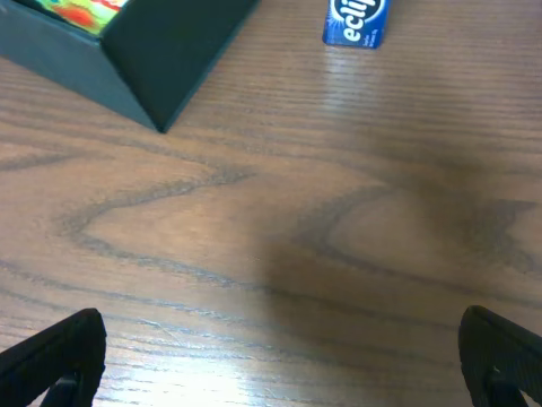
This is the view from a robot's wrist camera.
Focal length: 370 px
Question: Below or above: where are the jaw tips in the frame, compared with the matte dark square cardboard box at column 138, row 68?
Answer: Below

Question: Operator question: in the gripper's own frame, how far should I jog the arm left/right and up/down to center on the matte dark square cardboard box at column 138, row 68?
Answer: Left: 2.8 inches, up: 2.2 inches

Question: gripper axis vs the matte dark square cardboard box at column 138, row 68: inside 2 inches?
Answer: No

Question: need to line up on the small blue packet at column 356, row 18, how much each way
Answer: Right: 1.9 inches, up: 3.2 inches

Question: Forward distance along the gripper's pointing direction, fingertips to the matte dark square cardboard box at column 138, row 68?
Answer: Roughly 4.8 inches

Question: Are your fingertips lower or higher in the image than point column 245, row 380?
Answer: Higher

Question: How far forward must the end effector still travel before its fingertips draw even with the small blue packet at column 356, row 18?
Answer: Roughly 7.1 inches

